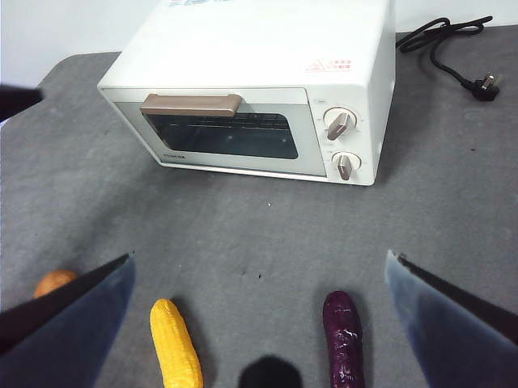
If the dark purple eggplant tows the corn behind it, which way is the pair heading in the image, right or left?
Right
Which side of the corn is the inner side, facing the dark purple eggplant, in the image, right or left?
Right
